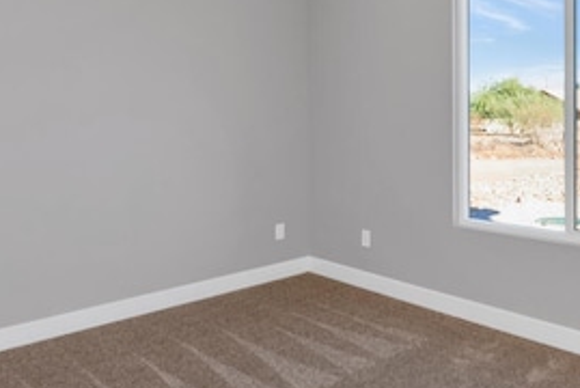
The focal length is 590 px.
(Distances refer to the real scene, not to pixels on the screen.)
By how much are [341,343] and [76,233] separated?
5.56 feet

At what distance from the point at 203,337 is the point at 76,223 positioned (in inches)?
39.9

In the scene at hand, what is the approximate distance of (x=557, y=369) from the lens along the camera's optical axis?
279 centimetres

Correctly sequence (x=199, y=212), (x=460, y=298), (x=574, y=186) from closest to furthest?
(x=574, y=186) → (x=460, y=298) → (x=199, y=212)

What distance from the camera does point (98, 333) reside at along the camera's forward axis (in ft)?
12.8

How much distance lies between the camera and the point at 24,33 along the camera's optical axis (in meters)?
3.65

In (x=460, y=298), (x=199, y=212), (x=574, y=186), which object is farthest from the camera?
(x=199, y=212)

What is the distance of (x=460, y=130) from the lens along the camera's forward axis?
3.53 meters

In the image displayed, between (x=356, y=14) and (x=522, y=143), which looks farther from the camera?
(x=356, y=14)

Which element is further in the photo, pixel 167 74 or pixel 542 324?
pixel 167 74

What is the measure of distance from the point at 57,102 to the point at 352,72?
1.80 meters

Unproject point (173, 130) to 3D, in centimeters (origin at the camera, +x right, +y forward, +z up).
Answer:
(-70, 416, 44)

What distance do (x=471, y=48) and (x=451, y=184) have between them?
86cm

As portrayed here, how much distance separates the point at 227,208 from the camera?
4.41m

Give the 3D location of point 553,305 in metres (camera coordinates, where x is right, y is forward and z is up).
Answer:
(1.42, 3.03, -0.61)

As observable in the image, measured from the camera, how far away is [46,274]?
3871mm

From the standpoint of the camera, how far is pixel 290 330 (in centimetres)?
362

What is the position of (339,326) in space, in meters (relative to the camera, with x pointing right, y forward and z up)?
(0.33, 3.61, -0.76)

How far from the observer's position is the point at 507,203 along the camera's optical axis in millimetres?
3376

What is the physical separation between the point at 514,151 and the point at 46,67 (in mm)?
2723

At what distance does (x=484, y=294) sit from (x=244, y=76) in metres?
2.26

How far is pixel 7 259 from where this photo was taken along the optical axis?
12.3ft

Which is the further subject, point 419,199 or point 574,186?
point 419,199
